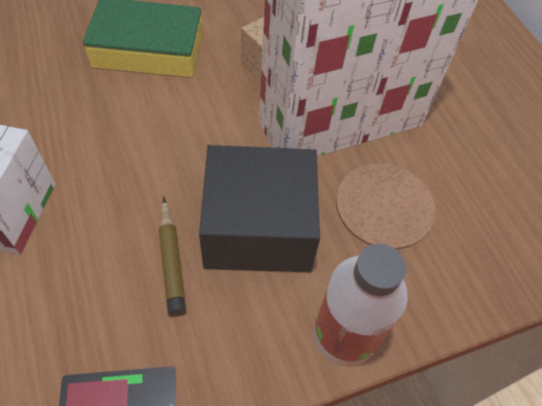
Which sits further from the lens, the coaster seen at (385, 205) or the bottle seen at (361, 305)?
=> The coaster
Check which of the marker seen at (171, 264) and the sponge seen at (144, 37) is farther from the camera.
=> The sponge
Compared with the point at (305, 266), is the point at (198, 38) farther from the camera?
=> Yes
Depth estimate for the point at (194, 79), please. (Unit: metres)
=> 0.581 metres
distance from camera to the point at (496, 173), in metres?
=> 0.536 metres
Camera distance of the point at (263, 44), in metres?
=> 0.465 metres
depth from camera for the point at (251, 52)
(Unit: metres)
=> 0.562 metres
Find the distance between the point at (431, 96) and the camera. (Unit: metres)
=> 0.524 metres
